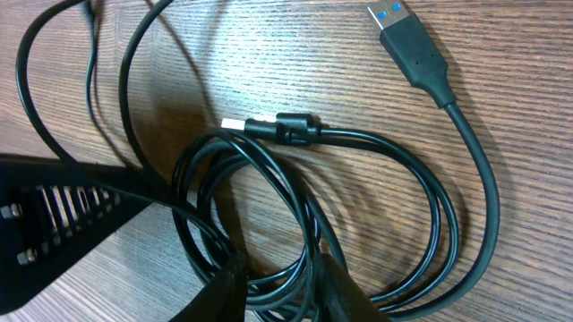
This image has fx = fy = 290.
(1) gripper has to go right for the USB plug @ (406, 41)?
Solution: Yes
(2) In the gripper's frame of reference, is the USB plug @ (406, 41) up or down from the jaws' axis, and how much? Roughly is fine.
Solution: Up 0.07m
(3) Forward gap along the gripper's axis between gripper tips and the USB plug @ (406, 41)? Roughly is fine.
Solution: 0.05m
